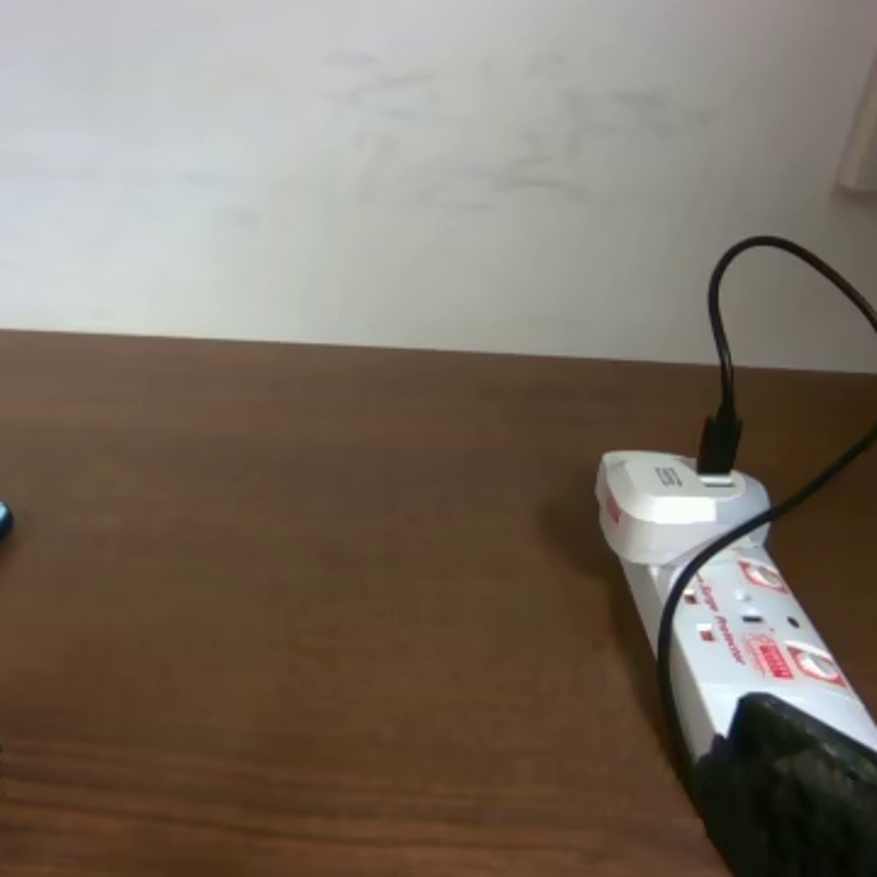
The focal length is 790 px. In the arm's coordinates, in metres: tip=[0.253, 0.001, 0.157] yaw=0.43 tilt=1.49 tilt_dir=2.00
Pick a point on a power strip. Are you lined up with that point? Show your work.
Power strip: at (749, 627)
Where the gripper would land if lowered vertically: below the picture
Error right in the picture ~ 0.166 m
Error up in the picture ~ 0.181 m
Picture right, in the arm's axes = (cos(yaw), sin(yaw)) = (cos(0.43), sin(0.43)) = (0.909, 0.417)
Picture up, in the arm's axes = (-sin(yaw), cos(yaw)) = (-0.417, 0.909)
Move = error right * picture right + error up * picture up = 0.166 * (0.909, 0.417) + 0.181 * (-0.417, 0.909) = (0.075, 0.234) m
Goal = tip + move = (0.253, 0.001) + (0.075, 0.234) = (0.328, 0.235) m
Length of the move = sqrt(0.075**2 + 0.234**2) = 0.246 m
Lined up (within 0.02 m)? 0.246 >= 0.02, so no
